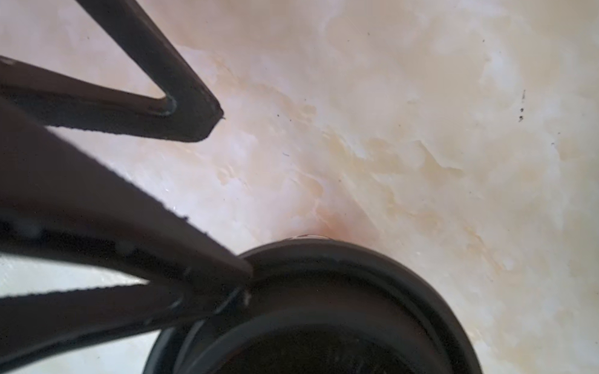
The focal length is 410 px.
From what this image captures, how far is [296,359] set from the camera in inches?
3.39

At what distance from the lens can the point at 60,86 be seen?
11.6 cm

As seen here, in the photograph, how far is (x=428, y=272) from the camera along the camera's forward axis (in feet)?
0.677

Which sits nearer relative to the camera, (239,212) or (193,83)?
(193,83)

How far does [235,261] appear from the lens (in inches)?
3.31

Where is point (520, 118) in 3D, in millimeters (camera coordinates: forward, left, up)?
(203, -111, 32)

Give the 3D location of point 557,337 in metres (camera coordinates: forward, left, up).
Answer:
(0.205, -0.136, -0.074)

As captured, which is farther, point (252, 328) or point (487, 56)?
point (487, 56)

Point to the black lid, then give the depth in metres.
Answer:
(356, 357), 0.085 metres

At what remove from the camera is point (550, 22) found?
20.1 cm

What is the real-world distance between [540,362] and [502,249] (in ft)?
0.198

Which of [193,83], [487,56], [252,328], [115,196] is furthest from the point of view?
[487,56]

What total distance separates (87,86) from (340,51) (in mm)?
123

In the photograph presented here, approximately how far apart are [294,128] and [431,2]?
8.9 cm

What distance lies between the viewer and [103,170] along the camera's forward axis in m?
0.060

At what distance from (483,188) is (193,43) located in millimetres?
160

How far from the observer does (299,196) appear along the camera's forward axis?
0.681 feet

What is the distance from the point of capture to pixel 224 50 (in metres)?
0.207
